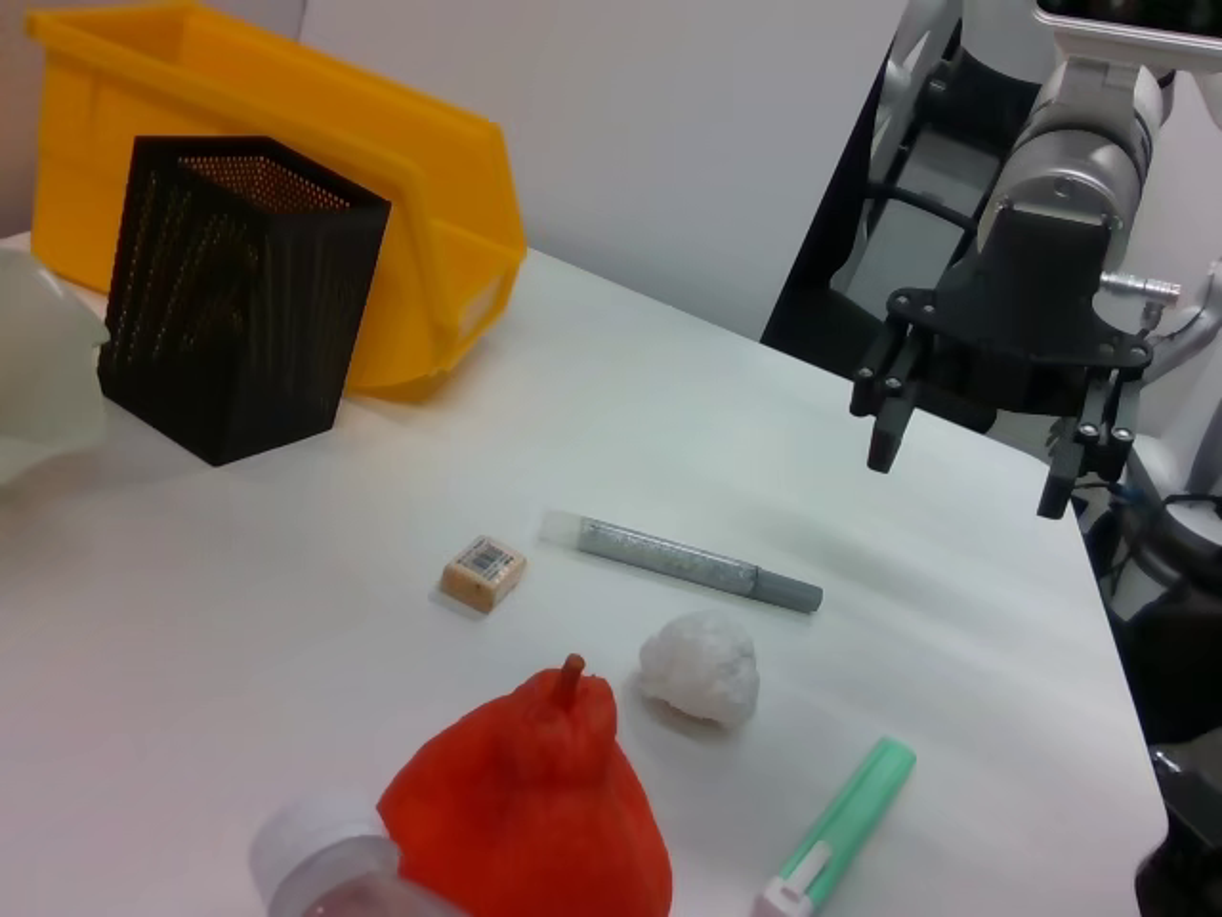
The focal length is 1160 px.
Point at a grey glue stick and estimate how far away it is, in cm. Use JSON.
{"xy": [682, 562], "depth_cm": 50.8}
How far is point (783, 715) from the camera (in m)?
0.45
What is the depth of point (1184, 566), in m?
2.51
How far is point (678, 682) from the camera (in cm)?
41.2
